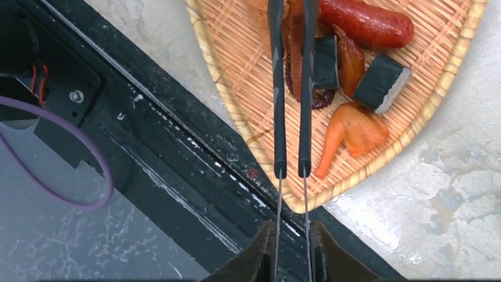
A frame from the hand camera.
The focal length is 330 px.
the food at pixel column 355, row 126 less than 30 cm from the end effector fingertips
yes
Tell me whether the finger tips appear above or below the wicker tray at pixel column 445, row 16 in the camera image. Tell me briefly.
The finger tips appear below the wicker tray at pixel column 445, row 16 in the camera image.
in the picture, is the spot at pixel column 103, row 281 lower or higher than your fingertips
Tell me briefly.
In the picture, the spot at pixel column 103, row 281 appears lower than the fingertips.
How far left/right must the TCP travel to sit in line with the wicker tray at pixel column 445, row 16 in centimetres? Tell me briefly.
Best guess: 11.1 cm right.
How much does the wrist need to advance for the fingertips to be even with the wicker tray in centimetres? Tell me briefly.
Roughly 16.9 cm ahead of the tips.
